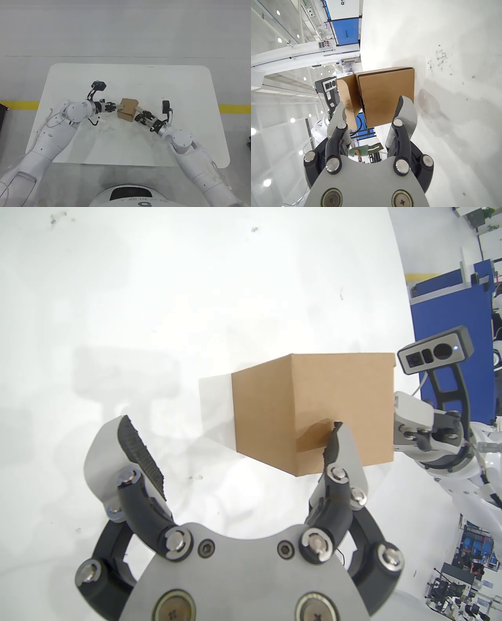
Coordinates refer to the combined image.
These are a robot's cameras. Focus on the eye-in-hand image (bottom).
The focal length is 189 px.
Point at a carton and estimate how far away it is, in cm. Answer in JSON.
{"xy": [332, 396], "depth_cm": 12.1}
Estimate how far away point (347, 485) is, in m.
0.08
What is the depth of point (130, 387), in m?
0.14
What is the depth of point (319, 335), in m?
0.25
